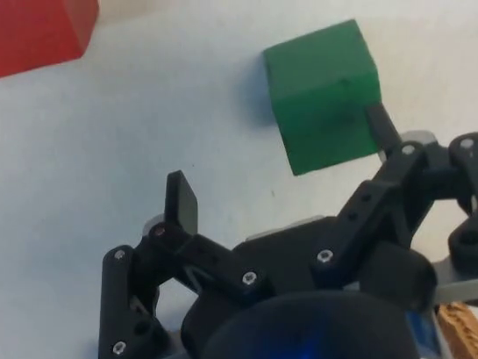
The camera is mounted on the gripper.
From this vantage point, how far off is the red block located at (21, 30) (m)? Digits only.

0.225

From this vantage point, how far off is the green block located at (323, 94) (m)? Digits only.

0.243

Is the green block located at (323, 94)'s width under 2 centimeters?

No.

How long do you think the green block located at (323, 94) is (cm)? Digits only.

6.9

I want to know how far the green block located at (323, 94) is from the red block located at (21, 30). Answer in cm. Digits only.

13.4

